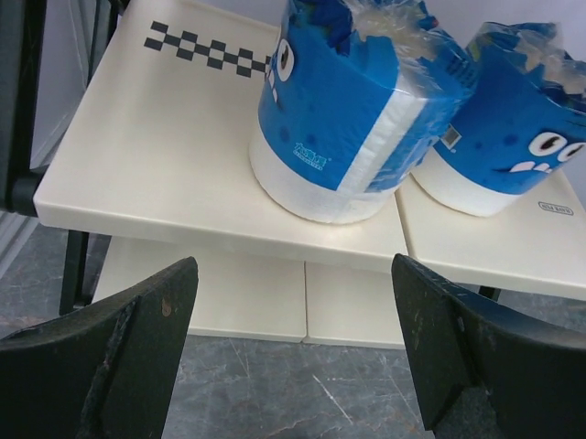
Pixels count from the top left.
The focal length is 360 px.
does the point at [140, 310] exceed 20 cm in distance from the camera
(Y/N)
N.
does the point at [136, 176] exceed 9 cm in distance from the camera
(Y/N)
Y.
does the point at [164, 132] exceed 42 cm in distance from the camera
(Y/N)
N.
does the point at [523, 145] exceed 40 cm in distance from the camera
(Y/N)
N.
does the point at [112, 262] exceed 20 cm in distance from the camera
(Y/N)
Y.
does the point at [261, 396] exceed 60 cm in distance from the camera
(Y/N)
N.
